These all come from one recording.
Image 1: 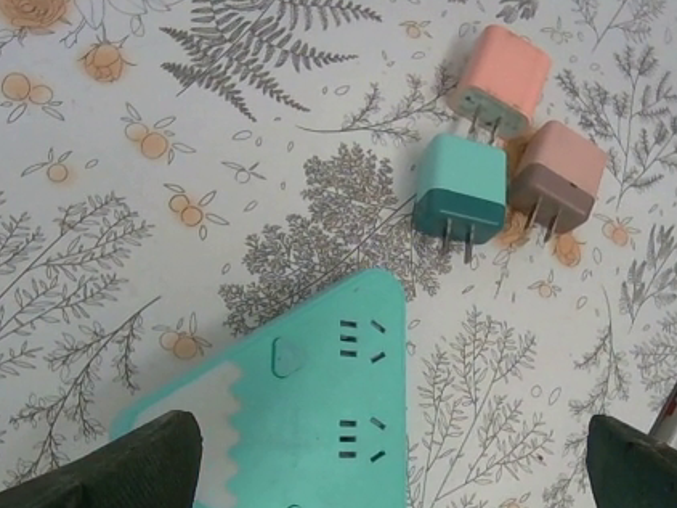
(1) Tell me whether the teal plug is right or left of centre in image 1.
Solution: right
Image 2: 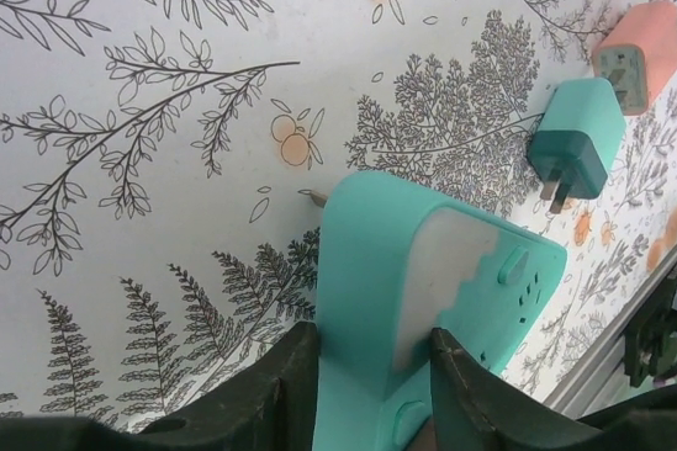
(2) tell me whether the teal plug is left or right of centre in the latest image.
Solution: right
